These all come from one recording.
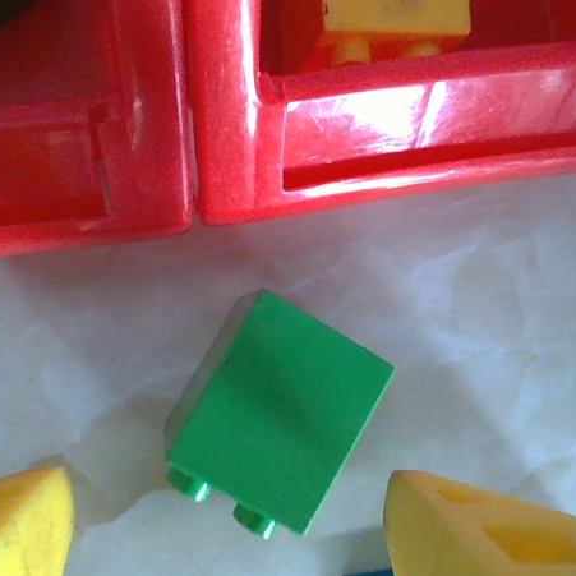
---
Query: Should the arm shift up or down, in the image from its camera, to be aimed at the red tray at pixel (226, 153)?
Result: up
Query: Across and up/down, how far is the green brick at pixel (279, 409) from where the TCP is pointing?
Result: 0.9 cm to the right, 1.2 cm up
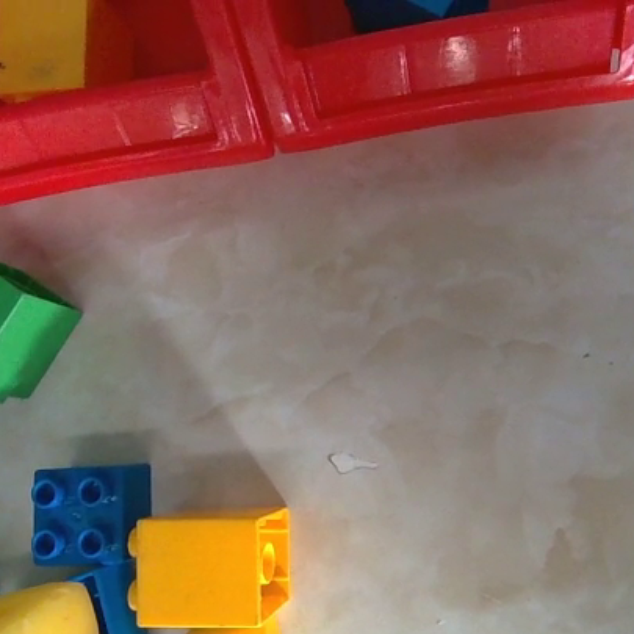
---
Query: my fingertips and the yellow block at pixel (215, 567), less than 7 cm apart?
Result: no
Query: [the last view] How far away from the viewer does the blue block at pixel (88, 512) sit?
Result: 20.1 cm
